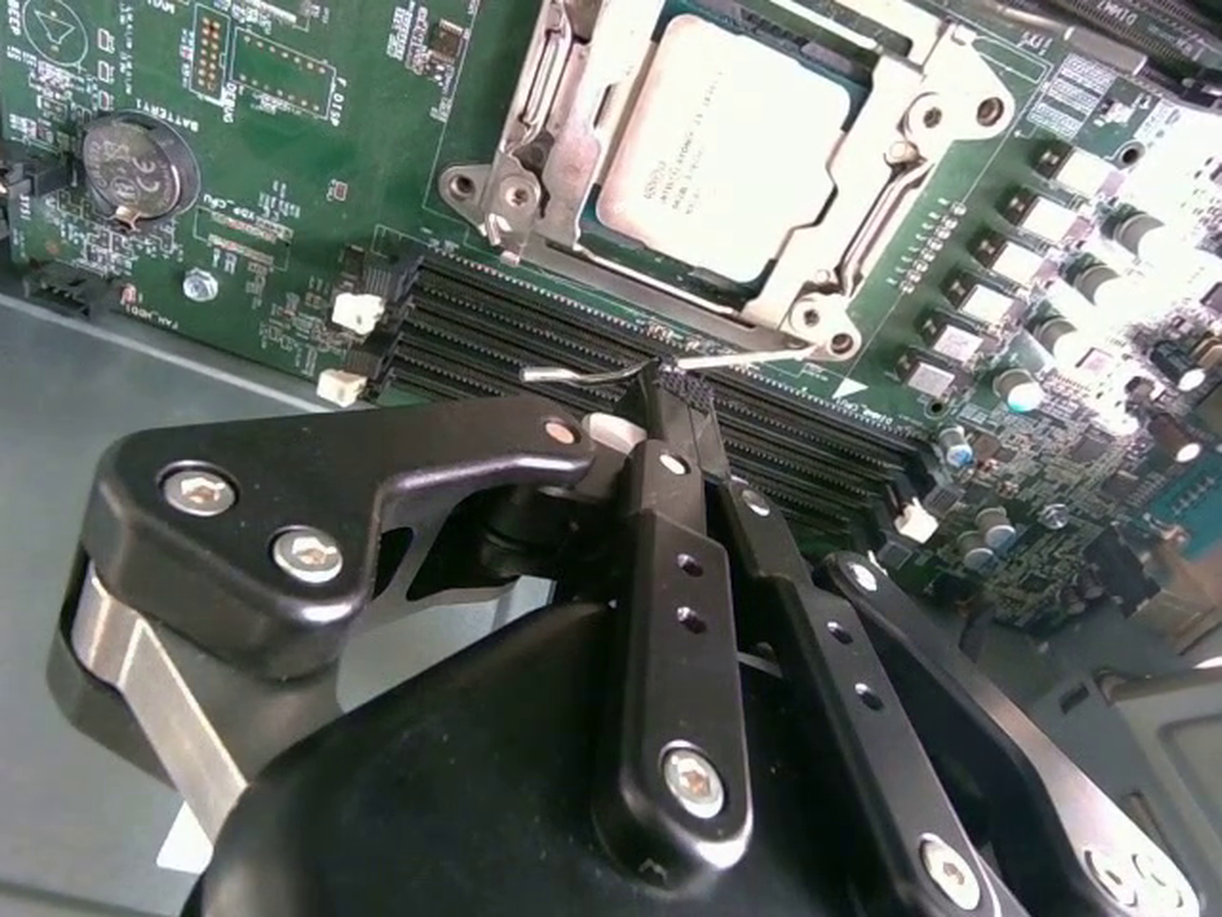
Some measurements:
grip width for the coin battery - 0.024 m
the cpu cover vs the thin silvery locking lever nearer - the cpu cover
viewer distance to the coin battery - 0.158 m
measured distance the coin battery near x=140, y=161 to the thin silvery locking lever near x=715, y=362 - 0.133 m
